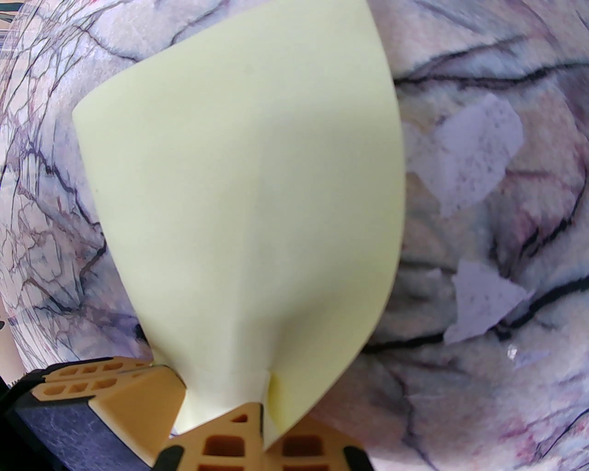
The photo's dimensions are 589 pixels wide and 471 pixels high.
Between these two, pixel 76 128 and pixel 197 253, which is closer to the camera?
pixel 197 253

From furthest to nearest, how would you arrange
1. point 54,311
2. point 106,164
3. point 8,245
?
point 8,245
point 54,311
point 106,164

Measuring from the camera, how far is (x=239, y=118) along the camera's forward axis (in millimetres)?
79

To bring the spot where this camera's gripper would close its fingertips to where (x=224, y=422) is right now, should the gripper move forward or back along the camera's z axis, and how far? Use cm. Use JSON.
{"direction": "back", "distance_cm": 1.9}

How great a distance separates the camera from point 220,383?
102mm

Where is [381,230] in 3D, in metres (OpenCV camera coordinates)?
(0.027, -0.002, 0.069)

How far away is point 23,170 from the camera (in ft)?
0.621

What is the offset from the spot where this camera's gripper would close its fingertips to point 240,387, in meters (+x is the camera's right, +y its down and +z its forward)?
(-0.011, 0.003, 0.008)

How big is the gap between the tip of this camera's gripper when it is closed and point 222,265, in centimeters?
4.4

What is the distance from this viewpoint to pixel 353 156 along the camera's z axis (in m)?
0.069

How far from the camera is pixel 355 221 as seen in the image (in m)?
0.072

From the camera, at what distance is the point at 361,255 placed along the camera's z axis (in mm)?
72

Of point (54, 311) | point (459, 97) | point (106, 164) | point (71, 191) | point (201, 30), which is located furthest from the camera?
point (54, 311)

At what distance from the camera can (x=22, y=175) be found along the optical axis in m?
0.192

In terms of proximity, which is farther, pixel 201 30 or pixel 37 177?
pixel 37 177

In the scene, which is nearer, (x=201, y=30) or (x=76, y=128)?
(x=201, y=30)

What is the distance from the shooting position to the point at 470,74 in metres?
0.051

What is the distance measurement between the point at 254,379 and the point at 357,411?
35mm

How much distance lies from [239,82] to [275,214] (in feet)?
0.125

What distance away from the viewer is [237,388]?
0.099 m

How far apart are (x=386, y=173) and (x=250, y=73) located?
4.5cm

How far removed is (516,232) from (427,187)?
2.5 centimetres

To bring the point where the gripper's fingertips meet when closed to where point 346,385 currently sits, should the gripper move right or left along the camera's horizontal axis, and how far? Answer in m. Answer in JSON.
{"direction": "right", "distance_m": 0.021}

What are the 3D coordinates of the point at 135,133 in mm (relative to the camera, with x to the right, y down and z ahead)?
(-47, -38, 100)

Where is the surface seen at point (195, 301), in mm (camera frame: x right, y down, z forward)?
(-24, 21, 99)

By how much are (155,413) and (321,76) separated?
0.120m

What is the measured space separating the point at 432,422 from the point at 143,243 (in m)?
0.115
